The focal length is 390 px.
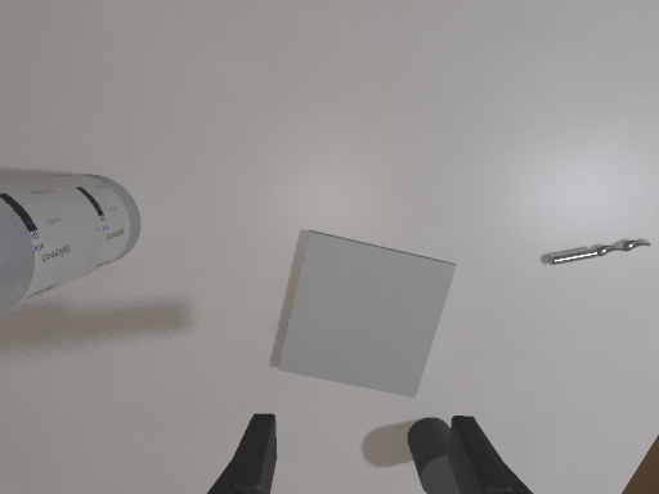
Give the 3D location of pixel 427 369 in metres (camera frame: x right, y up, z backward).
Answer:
(0.071, -0.088, -0.278)

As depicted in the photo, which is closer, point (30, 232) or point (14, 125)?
point (30, 232)

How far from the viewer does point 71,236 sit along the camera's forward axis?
0.180 meters

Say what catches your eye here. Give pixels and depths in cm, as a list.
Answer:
- tile (364, 314): 26.1 cm
- cylinder (433, 456): 25.1 cm

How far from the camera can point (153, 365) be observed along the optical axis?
10.68 inches

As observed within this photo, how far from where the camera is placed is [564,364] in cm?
28.1

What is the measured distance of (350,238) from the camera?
257 millimetres

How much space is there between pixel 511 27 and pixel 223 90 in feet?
0.585

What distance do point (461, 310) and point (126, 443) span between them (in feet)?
0.850

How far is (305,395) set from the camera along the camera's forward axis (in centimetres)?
27.9

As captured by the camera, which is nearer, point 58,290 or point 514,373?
point 58,290

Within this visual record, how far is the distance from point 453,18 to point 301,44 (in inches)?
3.62

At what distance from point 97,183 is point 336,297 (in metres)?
0.159

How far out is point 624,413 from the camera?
0.291 metres

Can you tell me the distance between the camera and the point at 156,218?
0.822 feet

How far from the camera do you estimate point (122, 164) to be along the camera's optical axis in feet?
0.798

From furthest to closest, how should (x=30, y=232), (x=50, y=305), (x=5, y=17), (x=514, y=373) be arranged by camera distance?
(x=514, y=373)
(x=50, y=305)
(x=5, y=17)
(x=30, y=232)

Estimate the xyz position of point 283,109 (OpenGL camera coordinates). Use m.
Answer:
(-0.028, 0.085, -0.240)
